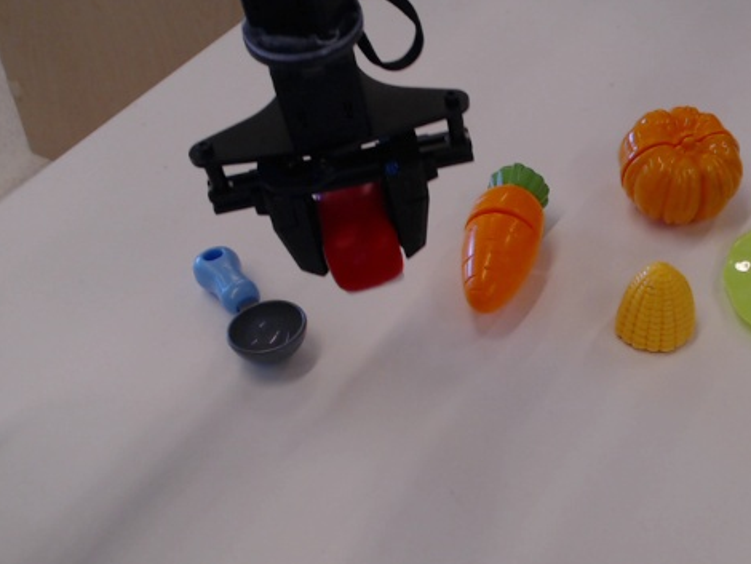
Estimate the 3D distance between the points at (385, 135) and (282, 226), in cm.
5.6
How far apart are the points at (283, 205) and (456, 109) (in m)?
0.074
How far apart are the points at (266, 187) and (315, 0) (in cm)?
8.5
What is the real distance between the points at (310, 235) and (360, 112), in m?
0.061
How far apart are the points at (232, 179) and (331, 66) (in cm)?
7.9
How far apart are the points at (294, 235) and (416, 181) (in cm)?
5.3
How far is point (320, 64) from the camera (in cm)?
31.5
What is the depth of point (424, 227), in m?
0.395
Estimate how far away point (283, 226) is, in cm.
37.6
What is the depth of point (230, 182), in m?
0.371
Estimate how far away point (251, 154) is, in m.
0.354
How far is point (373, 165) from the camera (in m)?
0.374
